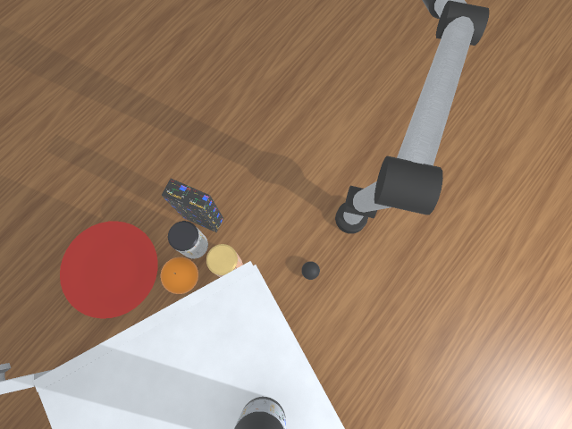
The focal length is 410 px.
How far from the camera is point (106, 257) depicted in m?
0.977

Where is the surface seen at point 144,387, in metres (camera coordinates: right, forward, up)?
(-0.160, 0.462, -0.195)

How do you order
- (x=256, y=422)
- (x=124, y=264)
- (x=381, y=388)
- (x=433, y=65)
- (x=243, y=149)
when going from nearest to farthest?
(x=256, y=422) → (x=433, y=65) → (x=381, y=388) → (x=124, y=264) → (x=243, y=149)

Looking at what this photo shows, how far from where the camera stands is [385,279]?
3.193 ft

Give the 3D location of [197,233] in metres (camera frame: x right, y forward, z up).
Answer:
(-0.188, 0.876, -0.041)

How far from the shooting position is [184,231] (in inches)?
34.41

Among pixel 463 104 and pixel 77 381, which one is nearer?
pixel 77 381

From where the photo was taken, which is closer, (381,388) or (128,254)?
(381,388)

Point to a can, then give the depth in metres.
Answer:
(222, 259), 0.860 metres

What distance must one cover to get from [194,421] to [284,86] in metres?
0.869

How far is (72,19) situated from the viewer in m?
1.147

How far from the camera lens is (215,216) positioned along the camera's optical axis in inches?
36.59

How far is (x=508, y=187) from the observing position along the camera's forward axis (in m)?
1.032

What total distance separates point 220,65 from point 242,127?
0.194 meters

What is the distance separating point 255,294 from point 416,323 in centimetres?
59.2

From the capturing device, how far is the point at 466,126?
3.521 feet

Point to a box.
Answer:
[193,205]

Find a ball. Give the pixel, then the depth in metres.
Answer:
[310, 270], 0.935 metres

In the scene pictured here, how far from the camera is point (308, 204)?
3.339 ft

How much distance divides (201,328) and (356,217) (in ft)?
1.676
